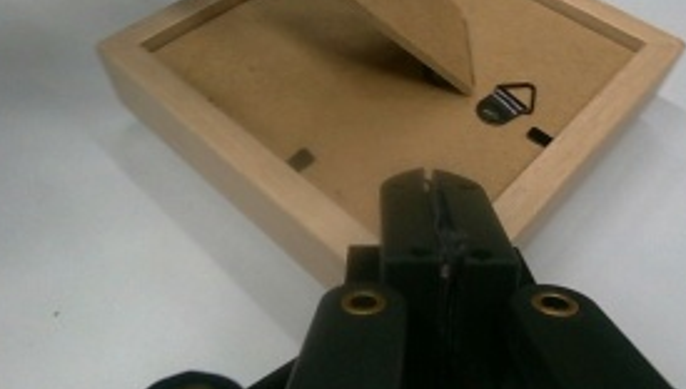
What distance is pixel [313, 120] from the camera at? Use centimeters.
Approximately 14 centimeters.
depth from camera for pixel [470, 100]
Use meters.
Estimated at 0.14 meters.
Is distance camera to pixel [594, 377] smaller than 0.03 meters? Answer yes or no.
no
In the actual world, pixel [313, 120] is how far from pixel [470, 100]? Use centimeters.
Straight line: 4 centimeters.
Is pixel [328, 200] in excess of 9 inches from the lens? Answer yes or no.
no
